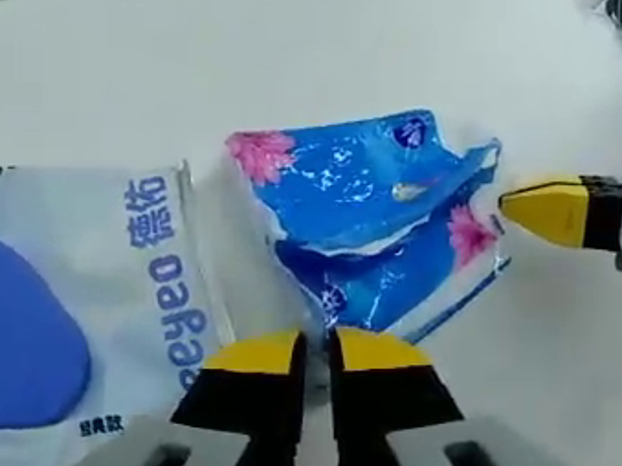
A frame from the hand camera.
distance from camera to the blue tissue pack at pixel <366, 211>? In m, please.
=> 0.152 m.
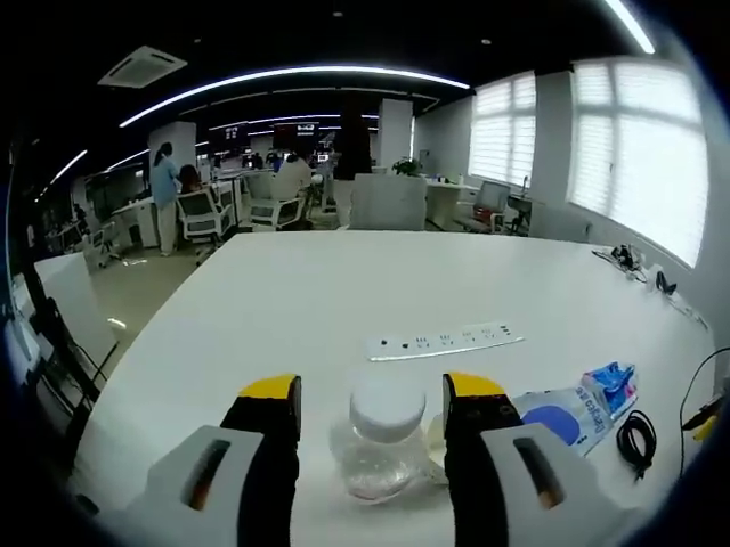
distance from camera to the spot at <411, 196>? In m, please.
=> 1.437 m.
